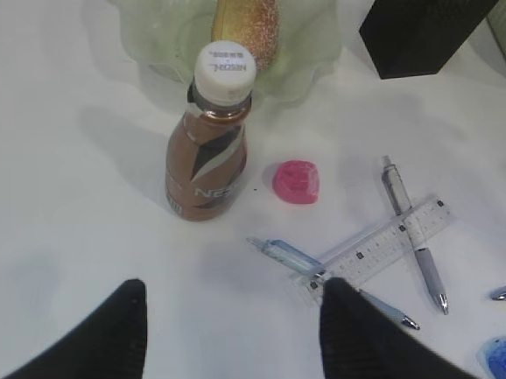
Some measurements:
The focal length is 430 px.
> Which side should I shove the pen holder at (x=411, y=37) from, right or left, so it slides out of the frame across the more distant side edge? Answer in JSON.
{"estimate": "right"}
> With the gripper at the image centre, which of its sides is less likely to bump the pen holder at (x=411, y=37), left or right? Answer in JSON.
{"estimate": "left"}
